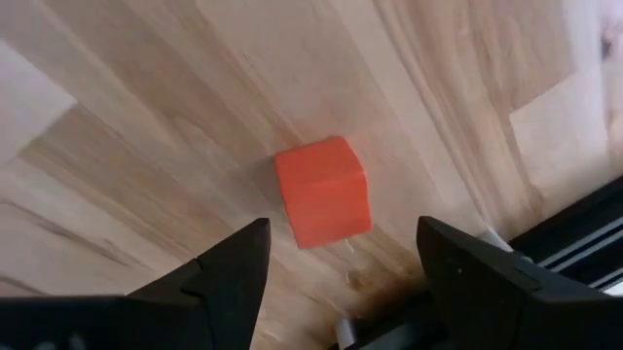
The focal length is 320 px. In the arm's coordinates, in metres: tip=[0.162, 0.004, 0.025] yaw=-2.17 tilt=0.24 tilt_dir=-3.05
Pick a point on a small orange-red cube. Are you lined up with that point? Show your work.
Small orange-red cube: pixel (321, 191)
Where the gripper would land: (341, 212)
Offset right in the image ≈ -0.008 m
Offset up in the image ≈ 0.010 m
Image right, in the arm's axes = (cos(yaw), sin(yaw)) = (cos(-2.17), sin(-2.17)) = (-0.564, -0.826)
Image up, in the arm's axes = (-sin(yaw), cos(yaw)) = (0.826, -0.564)
Move = offset right * image right + offset up * image up = -0.008 * (-0.564, -0.826) + 0.010 * (0.826, -0.564) = (0.013, 0.001) m
Goal = tip + move = (0.162, 0.004) + (0.013, 0.001) = (0.175, 0.005) m
Length of the move = sqrt(0.013^2 + 0.001^2) = 0.013 m
Lined up (within 0.02 m)? 0.013 < 0.02, so yes
